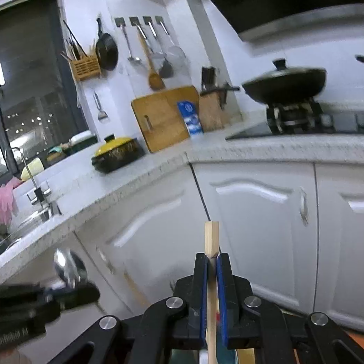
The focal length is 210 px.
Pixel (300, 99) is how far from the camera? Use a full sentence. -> Looking through the camera, pixel (300, 99) is about 60.3 cm away.
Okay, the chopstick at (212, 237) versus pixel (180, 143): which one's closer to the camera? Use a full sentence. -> Of the chopstick at (212, 237) and pixel (180, 143), the one in front from the camera's view is the chopstick at (212, 237).
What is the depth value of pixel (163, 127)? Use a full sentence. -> Judging by eye, pixel (163, 127) is 102.6 cm from the camera.
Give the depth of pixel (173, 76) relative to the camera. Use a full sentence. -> Along the camera's viewing axis, pixel (173, 76) is 107.9 cm out.
